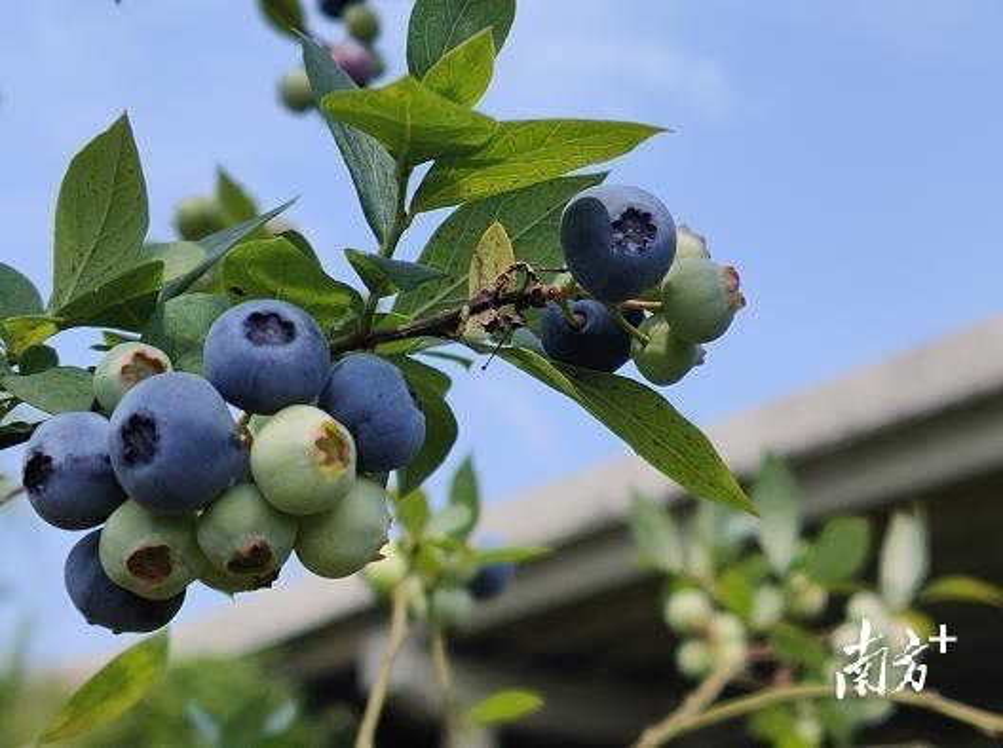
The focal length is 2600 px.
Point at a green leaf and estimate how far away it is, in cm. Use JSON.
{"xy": [643, 426], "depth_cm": 30.3}
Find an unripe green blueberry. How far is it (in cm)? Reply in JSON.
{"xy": [302, 460], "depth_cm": 28.0}
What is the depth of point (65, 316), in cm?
30.6
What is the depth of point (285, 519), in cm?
29.0
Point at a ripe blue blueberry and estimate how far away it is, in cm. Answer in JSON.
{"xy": [173, 443], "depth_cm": 27.7}
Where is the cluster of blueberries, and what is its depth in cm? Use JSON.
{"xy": [221, 467], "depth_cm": 28.5}
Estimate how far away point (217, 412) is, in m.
0.284
